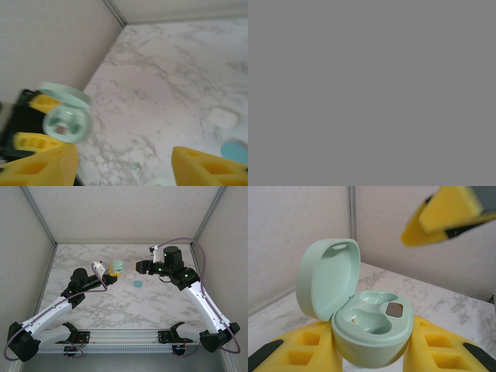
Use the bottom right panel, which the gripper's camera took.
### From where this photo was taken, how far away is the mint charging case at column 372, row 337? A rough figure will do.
around 6 centimetres

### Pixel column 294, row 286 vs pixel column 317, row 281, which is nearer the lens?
pixel column 317, row 281

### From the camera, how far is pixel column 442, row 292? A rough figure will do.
around 64 centimetres

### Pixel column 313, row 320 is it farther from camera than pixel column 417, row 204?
no

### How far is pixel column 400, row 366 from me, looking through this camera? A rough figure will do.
around 37 centimetres

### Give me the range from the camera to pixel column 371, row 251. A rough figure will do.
around 87 centimetres

